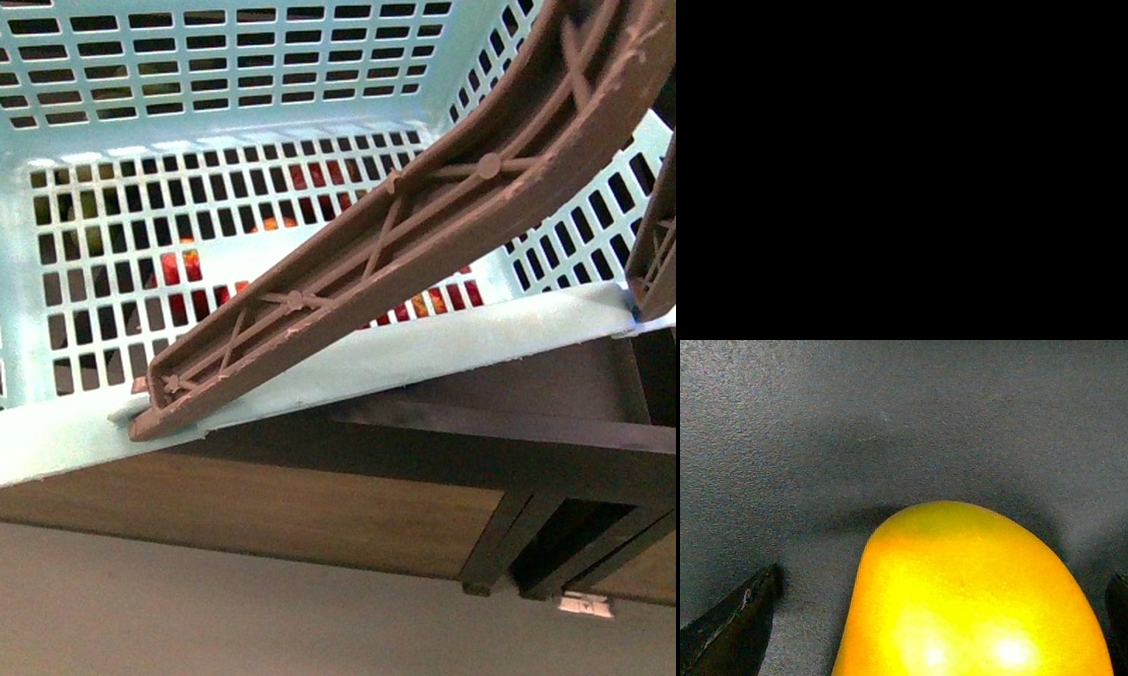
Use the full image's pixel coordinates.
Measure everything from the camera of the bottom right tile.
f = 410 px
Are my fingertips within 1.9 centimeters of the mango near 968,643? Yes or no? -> No.
